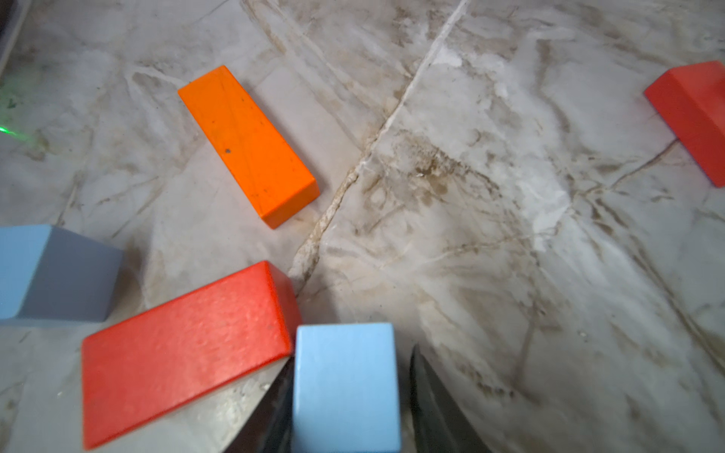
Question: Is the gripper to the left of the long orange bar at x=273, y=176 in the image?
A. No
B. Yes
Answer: A. No

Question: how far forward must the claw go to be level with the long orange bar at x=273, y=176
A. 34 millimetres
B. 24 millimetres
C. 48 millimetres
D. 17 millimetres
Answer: C. 48 millimetres

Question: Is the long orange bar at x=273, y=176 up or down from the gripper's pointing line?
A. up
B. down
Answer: A. up

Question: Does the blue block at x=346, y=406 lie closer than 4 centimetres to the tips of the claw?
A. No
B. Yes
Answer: B. Yes

